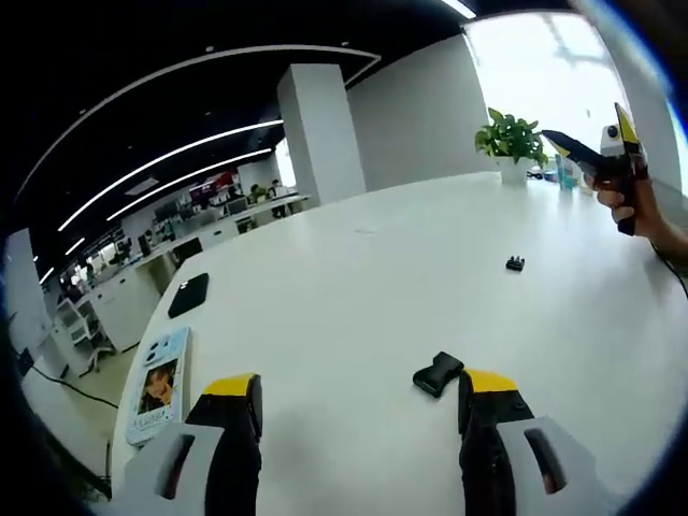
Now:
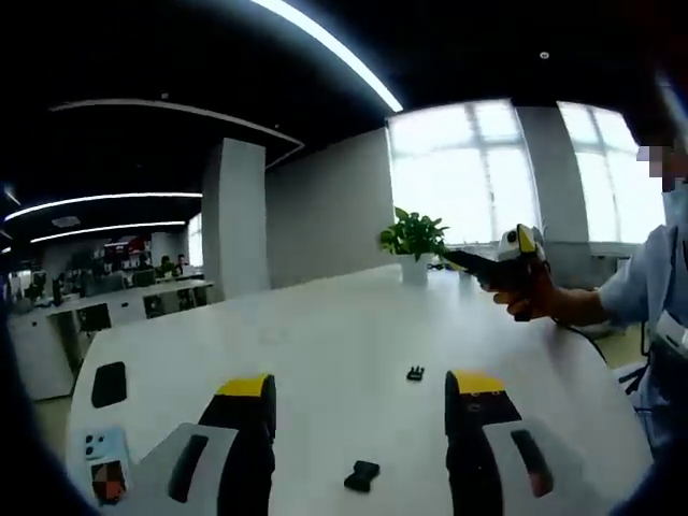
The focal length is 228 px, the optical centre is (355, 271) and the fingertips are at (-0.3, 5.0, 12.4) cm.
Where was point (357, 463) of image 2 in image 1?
[439, 355]
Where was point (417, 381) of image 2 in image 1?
[516, 271]
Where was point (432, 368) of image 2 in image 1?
[532, 264]
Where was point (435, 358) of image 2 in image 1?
[535, 256]
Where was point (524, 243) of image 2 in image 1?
[626, 132]
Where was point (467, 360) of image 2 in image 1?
[564, 272]
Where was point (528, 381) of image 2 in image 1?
[624, 307]
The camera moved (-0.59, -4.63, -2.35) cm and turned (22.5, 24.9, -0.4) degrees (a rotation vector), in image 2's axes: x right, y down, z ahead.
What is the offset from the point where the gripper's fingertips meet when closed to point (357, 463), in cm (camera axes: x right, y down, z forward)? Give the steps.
In image 1: (439, 355)
Lens distortion: too large to triangulate
Depth ≈ 13.7 cm
Right of the camera ≈ 0.2 cm
Down from the camera ≈ 15.7 cm
Offset = (right, down, depth) - fingertips = (0.2, 15.7, 13.7) - (-0.3, 5.0, 12.4) = (0.5, 10.7, 1.3) cm
Between the fingers? no
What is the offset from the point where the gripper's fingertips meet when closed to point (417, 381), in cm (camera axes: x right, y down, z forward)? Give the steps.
In image 1: (516, 271)
Lens distortion: too large to triangulate
Depth ≈ 26.5 cm
Right of the camera ≈ 8.1 cm
Down from the camera ≈ 14.3 cm
Offset = (right, down, depth) - fingertips = (8.1, 14.3, 26.5) - (-0.3, 5.0, 12.4) = (8.4, 9.3, 14.1) cm
Between the fingers? no
